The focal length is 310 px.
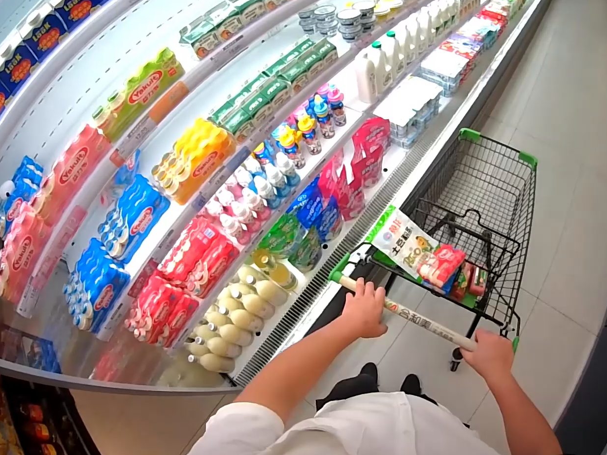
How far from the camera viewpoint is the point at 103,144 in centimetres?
53.2

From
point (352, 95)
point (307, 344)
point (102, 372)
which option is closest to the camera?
point (307, 344)

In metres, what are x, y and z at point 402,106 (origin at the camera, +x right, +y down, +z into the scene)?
(0.485, -0.619, 1.400)

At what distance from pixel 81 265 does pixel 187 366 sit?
1.866 feet

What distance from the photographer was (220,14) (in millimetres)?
577

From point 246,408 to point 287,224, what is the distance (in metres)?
1.00

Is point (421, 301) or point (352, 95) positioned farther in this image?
point (421, 301)

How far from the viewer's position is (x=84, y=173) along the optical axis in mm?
519

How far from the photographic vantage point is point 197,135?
0.80 meters

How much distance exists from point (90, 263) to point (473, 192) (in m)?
1.60

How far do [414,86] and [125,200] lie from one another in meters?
1.47

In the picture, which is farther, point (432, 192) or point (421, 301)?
point (421, 301)

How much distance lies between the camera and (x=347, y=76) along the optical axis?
116.0cm

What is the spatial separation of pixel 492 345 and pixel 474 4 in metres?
2.35

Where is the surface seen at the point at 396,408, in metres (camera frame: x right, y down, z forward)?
(0.137, 0.284, 0.399)

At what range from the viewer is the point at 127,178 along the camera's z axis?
2.905 ft

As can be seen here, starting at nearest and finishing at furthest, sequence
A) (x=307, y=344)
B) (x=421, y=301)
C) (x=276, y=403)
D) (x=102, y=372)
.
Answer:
1. (x=276, y=403)
2. (x=307, y=344)
3. (x=102, y=372)
4. (x=421, y=301)

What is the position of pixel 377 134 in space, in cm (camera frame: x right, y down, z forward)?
(36.7, -47.4, 146.6)

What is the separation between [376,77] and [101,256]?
48.14 inches

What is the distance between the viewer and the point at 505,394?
0.45m

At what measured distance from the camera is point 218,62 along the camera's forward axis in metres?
0.62

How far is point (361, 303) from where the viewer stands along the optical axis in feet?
2.30
